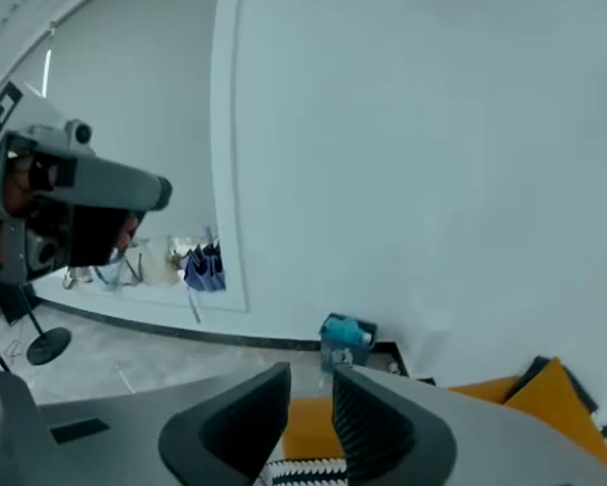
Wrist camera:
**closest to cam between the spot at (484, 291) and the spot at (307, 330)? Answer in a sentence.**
The spot at (484, 291) is closest.

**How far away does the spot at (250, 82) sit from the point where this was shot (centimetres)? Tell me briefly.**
Roughly 73.4 centimetres from the viewpoint.

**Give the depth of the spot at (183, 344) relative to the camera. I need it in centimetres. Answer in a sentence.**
Its depth is about 111.8 centimetres.

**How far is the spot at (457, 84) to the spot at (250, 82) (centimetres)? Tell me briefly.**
Estimated: 83.6 centimetres.

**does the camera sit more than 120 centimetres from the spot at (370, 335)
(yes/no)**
No

